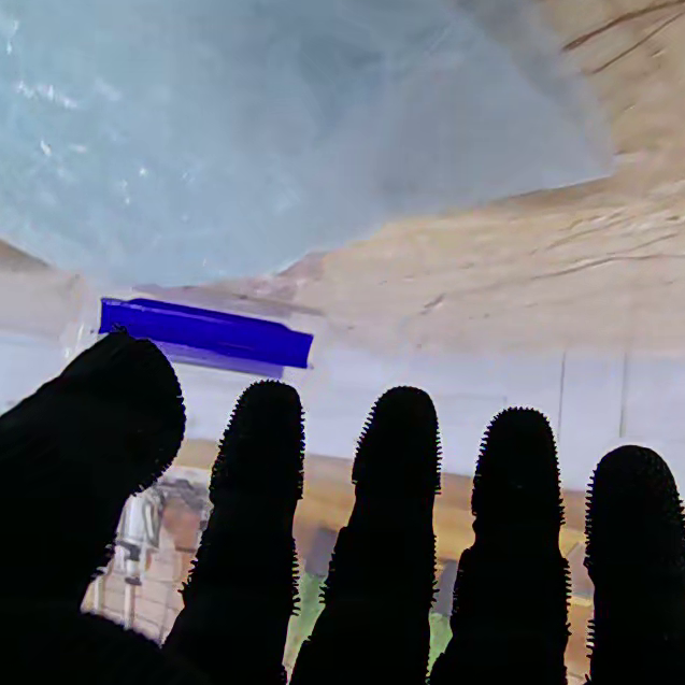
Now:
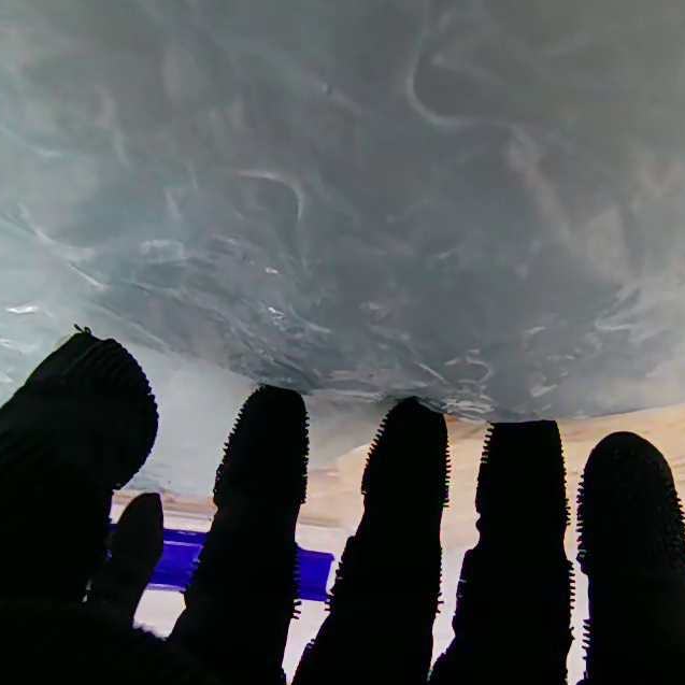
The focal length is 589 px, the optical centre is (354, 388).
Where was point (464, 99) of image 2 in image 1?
[294, 21]
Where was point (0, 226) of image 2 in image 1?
[75, 67]
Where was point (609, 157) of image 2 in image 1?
[369, 51]
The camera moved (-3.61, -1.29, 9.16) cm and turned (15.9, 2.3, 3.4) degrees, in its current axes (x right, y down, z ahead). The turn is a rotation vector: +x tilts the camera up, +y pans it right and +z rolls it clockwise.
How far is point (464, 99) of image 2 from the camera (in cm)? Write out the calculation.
Same point in image 1: (294, 21)
Lens distortion: small
Without the rotation = (294, 21) rotated by (-15.9, -2.3, -3.4) degrees = (264, 222)
Shift in x = 264 - 464 = -200 px
Pixels from centre = 264 - 354 = -90 px
Depth = (focal length * move right - pixels from centre * move ahead) / shift = (589 * (-3.61) - (-90) * 9.16) / (-200) = (-2126.29 - (-824.4)) / (-200) = -1301.89 / (-200) = 6.5 cm
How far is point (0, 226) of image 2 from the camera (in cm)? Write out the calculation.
Same point in image 1: (75, 67)
Lens distortion: small
Without the rotation = (75, 67) rotated by (-15.9, -2.3, -3.4) degrees = (62, 267)
Shift in x = 62 - 0 = 62 px
Pixels from centre = 62 - 354 = -292 px
Depth = (focal length * move right - pixels from centre * move ahead) / shift = (589 * (-3.61) - (-292) * 9.16) / 62 = (-2126.29 - (-2674.72)) / 62 = 548.43 / 62 = 8.8 cm
